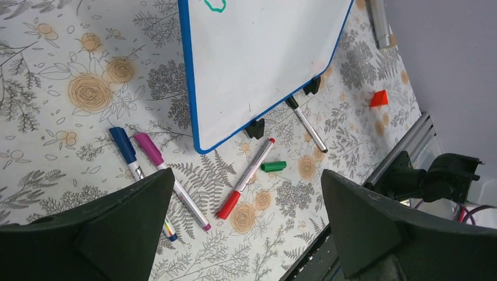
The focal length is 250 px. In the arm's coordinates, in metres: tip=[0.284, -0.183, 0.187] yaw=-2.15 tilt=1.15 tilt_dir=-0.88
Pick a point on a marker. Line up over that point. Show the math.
Marker: at (228, 206)
Spot straight below the gripper: (163, 182)
Offset right in the picture ≈ 0.083 m
Offset up in the picture ≈ -0.030 m
Picture right, in the arm's axes = (cos(yaw), sin(yaw)) = (cos(-2.15), sin(-2.15)) = (-0.547, -0.837)
Picture up, in the arm's axes = (-sin(yaw), cos(yaw)) = (0.837, -0.547)
Move = offset right × picture right + offset up × picture up = 0.083 × (-0.547, -0.837) + (-0.030) × (0.837, -0.547) = (-0.071, -0.053) m
New position = tip + move = (0.284, -0.183) + (-0.071, -0.053) = (0.213, -0.236) m
Length of the move = √((-0.071)² + (-0.053)²) = 0.089 m
Already lined up (within 0.02 m)? 0.089 ≥ 0.02, so no
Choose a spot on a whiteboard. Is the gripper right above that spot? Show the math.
Whiteboard: at (259, 44)
Spot straight below the gripper: (163, 182)
Offset right in the picture ≈ 0.058 m
Offset up in the picture ≈ 0.140 m
Picture right, in the arm's axes = (cos(yaw), sin(yaw)) = (cos(-2.15), sin(-2.15)) = (-0.547, -0.837)
Picture up, in the arm's axes = (-sin(yaw), cos(yaw)) = (0.837, -0.547)
Move = offset right × picture right + offset up × picture up = 0.058 × (-0.547, -0.837) + 0.140 × (0.837, -0.547) = (0.085, -0.125) m
New position = tip + move = (0.284, -0.183) + (0.085, -0.125) = (0.369, -0.308) m
Length of the move = √(0.085² + (-0.125)²) = 0.151 m
Lined up (within 0.02 m)? 0.151 ≥ 0.02, so no
